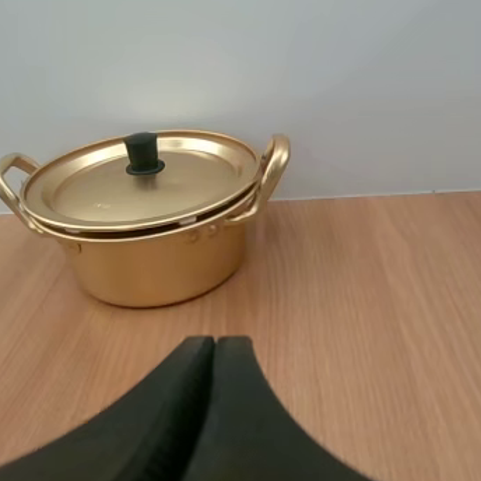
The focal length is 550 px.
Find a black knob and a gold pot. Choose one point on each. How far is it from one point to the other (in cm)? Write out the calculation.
Black knob: at (143, 153), depth: about 37.6 cm
Gold pot: at (155, 266), depth: about 34.3 cm
Gap across the image: about 7.7 cm
Depth gap = 37.6 - 34.3 = 3.3 cm
Straight-line distance = sqrt(gap across the image^2 + depth gap^2) = sqrt(7.7^2 + 3.3^2) = 8.4 cm
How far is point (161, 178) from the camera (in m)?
0.378
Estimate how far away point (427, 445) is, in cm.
26.5
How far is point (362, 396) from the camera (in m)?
0.294
